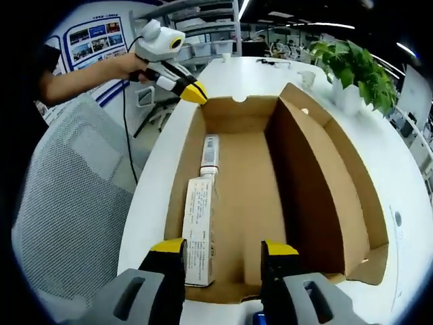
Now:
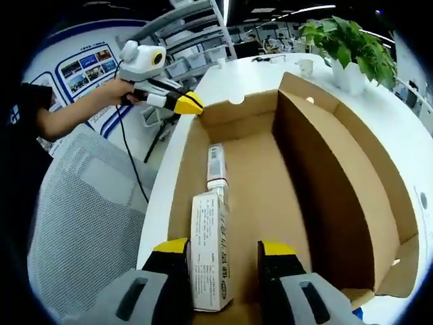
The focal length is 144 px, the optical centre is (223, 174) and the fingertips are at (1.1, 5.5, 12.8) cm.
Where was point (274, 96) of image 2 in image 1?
[273, 101]
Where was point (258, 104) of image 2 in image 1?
[257, 106]
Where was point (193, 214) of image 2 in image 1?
[188, 195]
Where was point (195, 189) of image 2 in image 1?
[191, 172]
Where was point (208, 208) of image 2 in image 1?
[203, 191]
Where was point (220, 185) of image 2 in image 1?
[212, 171]
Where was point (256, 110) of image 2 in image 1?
[254, 111]
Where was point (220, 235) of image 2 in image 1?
[211, 216]
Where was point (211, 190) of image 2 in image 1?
[204, 175]
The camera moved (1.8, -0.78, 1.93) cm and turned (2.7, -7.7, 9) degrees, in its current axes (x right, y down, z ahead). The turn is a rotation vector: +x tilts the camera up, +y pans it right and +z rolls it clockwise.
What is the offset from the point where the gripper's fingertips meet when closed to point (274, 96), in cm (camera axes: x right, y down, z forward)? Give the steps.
In image 1: (273, 101)
Lens distortion: too large to triangulate
Depth by eye ≈ 20.8 cm
Right of the camera ≈ 8.7 cm
Down from the camera ≈ -13.2 cm
Offset = (right, down, depth) - fingertips = (8.7, -13.2, 20.8) - (1.1, 5.5, 12.8) = (7.6, -18.7, 8.0) cm
Between the fingers? no
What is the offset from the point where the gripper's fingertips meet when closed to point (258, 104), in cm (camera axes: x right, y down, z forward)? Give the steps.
In image 1: (257, 106)
Lens distortion: too large to triangulate
Depth by eye ≈ 22.3 cm
Right of the camera ≈ 6.1 cm
Down from the camera ≈ -12.1 cm
Offset = (right, down, depth) - fingertips = (6.1, -12.1, 22.3) - (1.1, 5.5, 12.8) = (5.0, -17.6, 9.5) cm
Between the fingers? no
